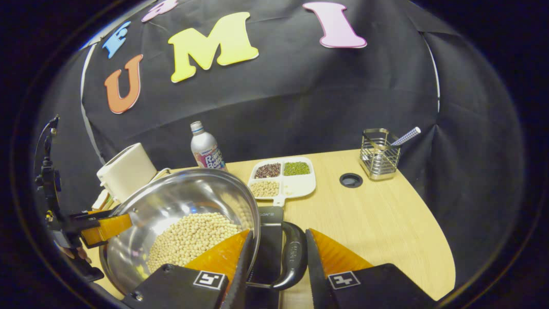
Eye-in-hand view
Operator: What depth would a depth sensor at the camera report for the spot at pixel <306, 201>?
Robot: 0.313 m
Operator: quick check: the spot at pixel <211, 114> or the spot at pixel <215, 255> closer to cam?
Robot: The spot at pixel <215, 255>
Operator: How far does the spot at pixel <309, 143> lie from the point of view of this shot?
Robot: 0.611 m
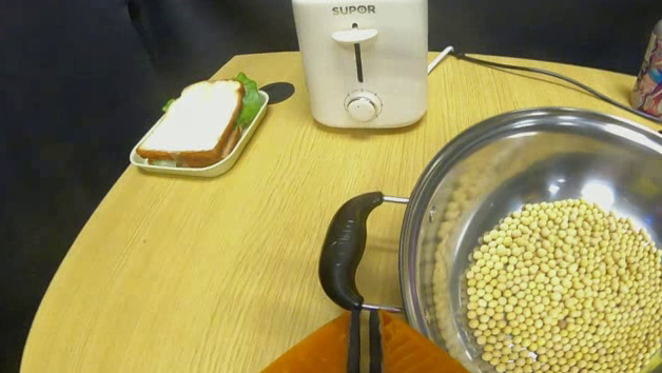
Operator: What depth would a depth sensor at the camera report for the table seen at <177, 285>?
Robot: 0.238 m
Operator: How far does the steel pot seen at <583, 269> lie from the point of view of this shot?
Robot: 0.182 m
